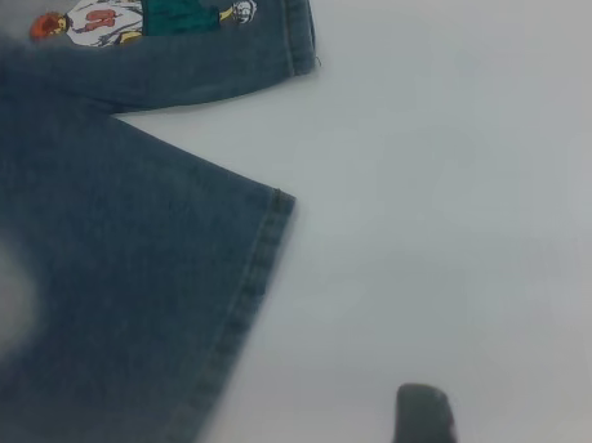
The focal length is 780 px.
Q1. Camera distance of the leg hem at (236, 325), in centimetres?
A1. 47.4

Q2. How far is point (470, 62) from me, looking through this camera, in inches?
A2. 22.5

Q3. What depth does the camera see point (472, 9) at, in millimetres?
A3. 600

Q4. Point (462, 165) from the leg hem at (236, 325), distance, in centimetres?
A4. 18.6

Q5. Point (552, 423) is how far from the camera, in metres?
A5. 0.426

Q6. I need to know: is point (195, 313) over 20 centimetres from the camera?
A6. yes

